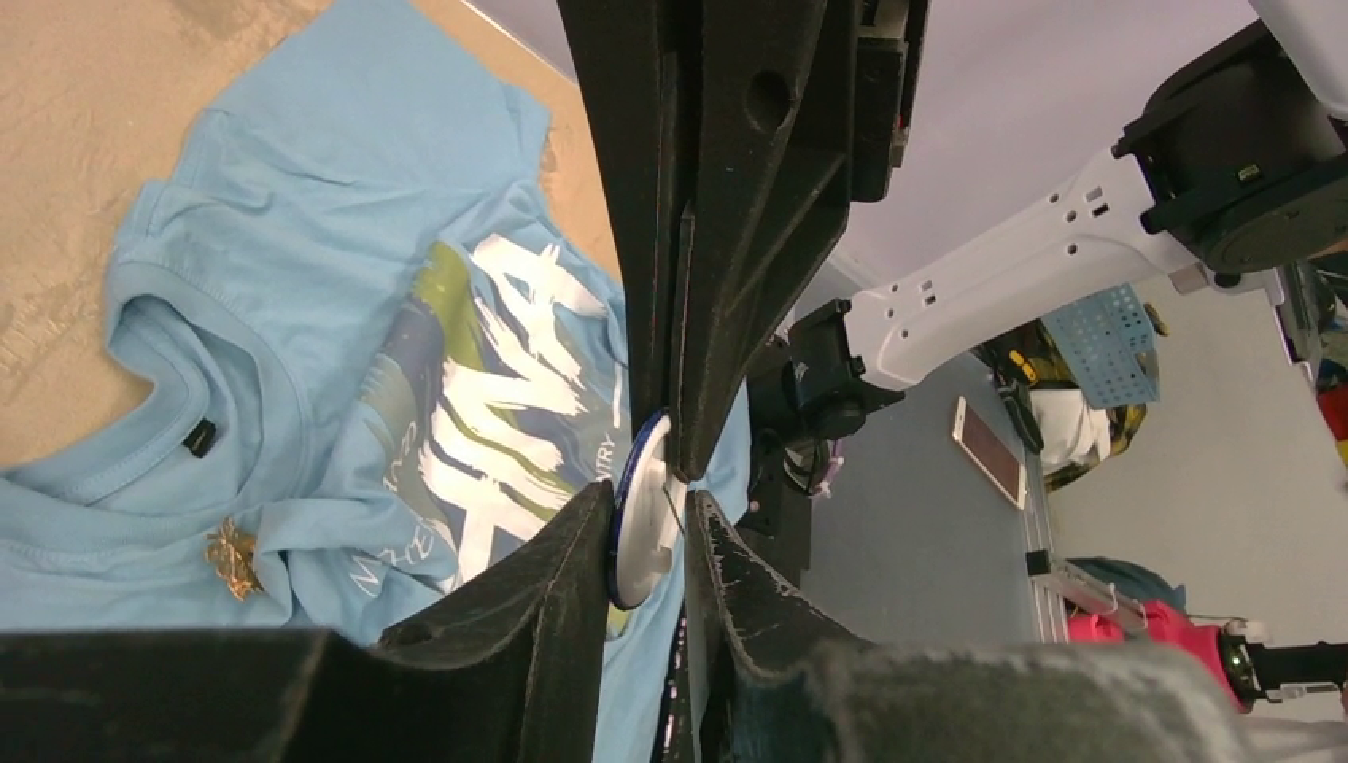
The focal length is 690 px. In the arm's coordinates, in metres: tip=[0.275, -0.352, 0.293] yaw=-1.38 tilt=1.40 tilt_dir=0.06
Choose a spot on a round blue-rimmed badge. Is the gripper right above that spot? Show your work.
Round blue-rimmed badge: at (644, 511)
Where the gripper would land: (336, 651)
Offset right in the picture ≈ -0.007 m, after correcting for the viewing angle (in raw pixels, the point is right of the landing spot)
Offset up in the picture ≈ -0.007 m, after correcting for the viewing angle (in raw pixels, the point is above the landing spot)
Picture right, in the arm's axes = (cos(yaw), sin(yaw)) = (cos(-1.38), sin(-1.38)) = (0.190, -0.982)
Picture up, in the arm's axes = (-sin(yaw), cos(yaw)) = (0.982, 0.190)
Move = offset right × picture right + offset up × picture up = -0.007 × (0.190, -0.982) + (-0.007) × (0.982, 0.190) = (-0.008, 0.006) m
Target = tip + move = (0.275, -0.352) + (-0.008, 0.006) = (0.267, -0.346) m
Length of the move = √((-0.008)² + 0.006²) = 0.010 m
Lined up (within 0.02 m)? 0.010 < 0.02, so yes
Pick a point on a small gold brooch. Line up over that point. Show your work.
Small gold brooch: at (234, 560)
Where the gripper would land: (336, 651)
Offset right in the picture ≈ -0.056 m
Offset up in the picture ≈ 0.031 m
Picture right, in the arm's axes = (cos(yaw), sin(yaw)) = (cos(-1.38), sin(-1.38)) = (0.190, -0.982)
Picture up, in the arm's axes = (-sin(yaw), cos(yaw)) = (0.982, 0.190)
Move = offset right × picture right + offset up × picture up = -0.056 × (0.190, -0.982) + 0.031 × (0.982, 0.190) = (0.020, 0.061) m
Target = tip + move = (0.275, -0.352) + (0.020, 0.061) = (0.295, -0.291) m
Length of the move = √(0.020² + 0.061²) = 0.064 m
Lined up before moving (within 0.02 m)? 0.064 ≥ 0.02, so no
